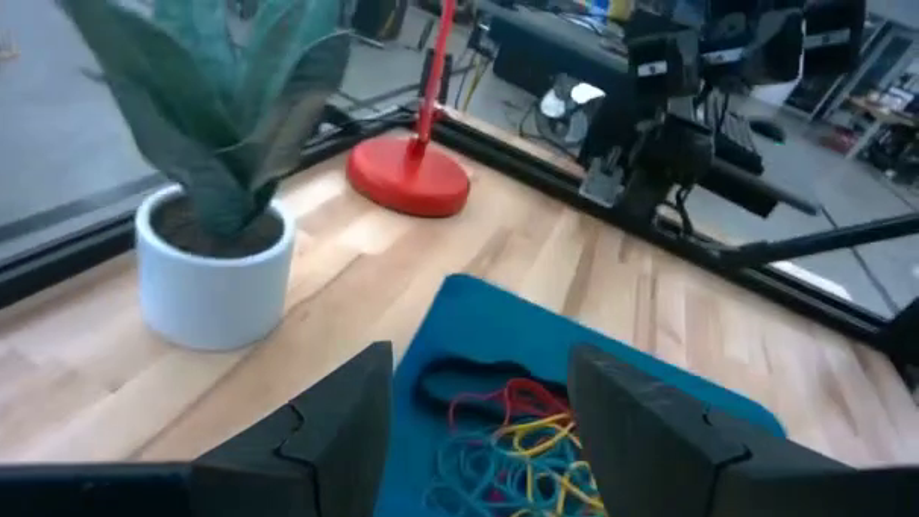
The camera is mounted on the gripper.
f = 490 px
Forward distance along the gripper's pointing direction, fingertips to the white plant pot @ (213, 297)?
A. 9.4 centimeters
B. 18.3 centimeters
B
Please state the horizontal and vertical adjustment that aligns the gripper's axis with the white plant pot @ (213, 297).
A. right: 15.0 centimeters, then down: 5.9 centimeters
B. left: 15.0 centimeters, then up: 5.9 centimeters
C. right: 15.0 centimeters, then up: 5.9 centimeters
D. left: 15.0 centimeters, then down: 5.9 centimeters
D
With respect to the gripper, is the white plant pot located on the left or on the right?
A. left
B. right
A
